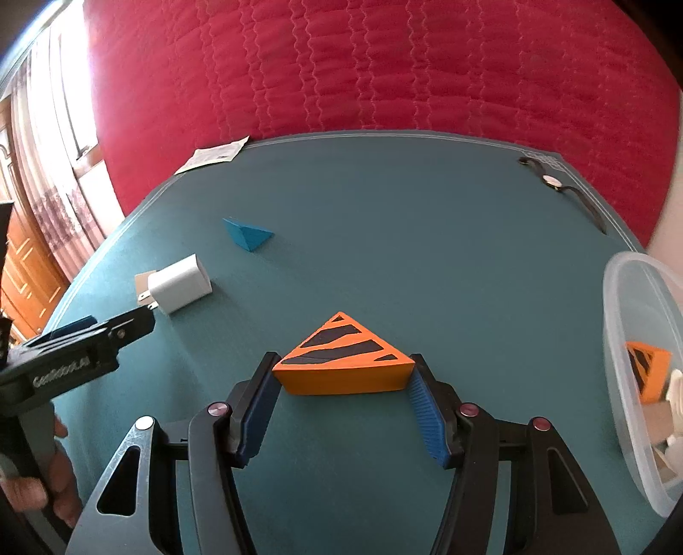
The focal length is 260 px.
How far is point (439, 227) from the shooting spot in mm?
201

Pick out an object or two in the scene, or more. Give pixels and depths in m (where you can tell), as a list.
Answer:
- clear plastic tub [632, 367]
- charger [180, 290]: 0.158 m
- wristwatch [555, 183]: 0.243 m
- blue wedge [249, 233]: 0.195 m

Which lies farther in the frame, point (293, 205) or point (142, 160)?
point (142, 160)

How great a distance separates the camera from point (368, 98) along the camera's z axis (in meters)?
0.37

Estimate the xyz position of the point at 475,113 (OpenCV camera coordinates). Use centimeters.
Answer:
(23.3, -31.4, 34.3)

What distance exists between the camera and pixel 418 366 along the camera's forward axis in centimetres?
10.0

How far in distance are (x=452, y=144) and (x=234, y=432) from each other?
17.21 inches

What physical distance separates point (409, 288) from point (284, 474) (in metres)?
0.13

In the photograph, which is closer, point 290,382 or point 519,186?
point 290,382

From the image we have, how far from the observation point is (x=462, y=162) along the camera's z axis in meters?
0.29

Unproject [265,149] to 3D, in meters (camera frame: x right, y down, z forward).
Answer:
(-0.136, -0.243, 0.392)

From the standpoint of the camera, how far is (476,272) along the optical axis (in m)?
0.17

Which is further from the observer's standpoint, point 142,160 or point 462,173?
point 142,160

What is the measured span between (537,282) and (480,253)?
50 millimetres

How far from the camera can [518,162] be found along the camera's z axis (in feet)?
0.98

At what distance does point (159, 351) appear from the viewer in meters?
0.14

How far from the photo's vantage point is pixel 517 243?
18.2cm

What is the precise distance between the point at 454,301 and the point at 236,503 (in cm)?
15.0
